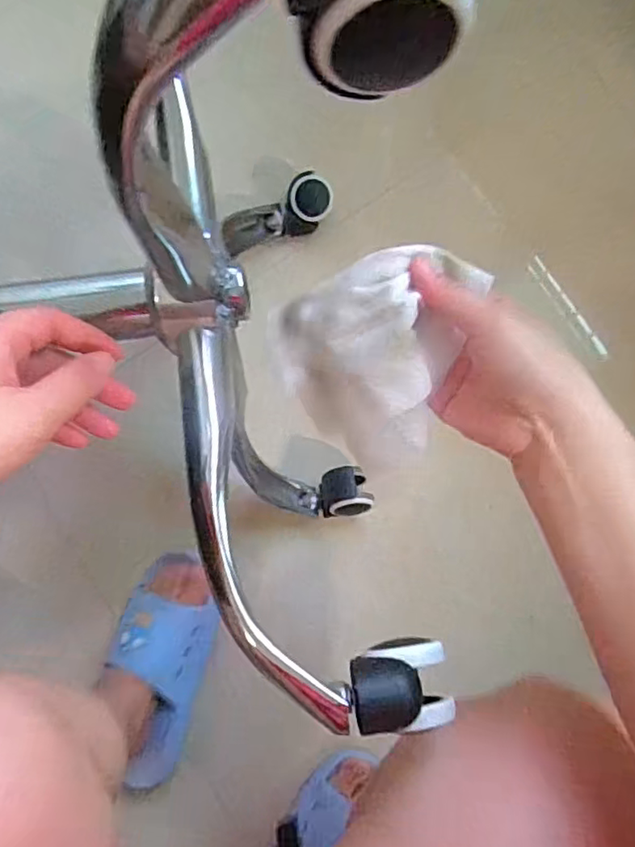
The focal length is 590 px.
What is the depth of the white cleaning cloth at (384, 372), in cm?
32.0
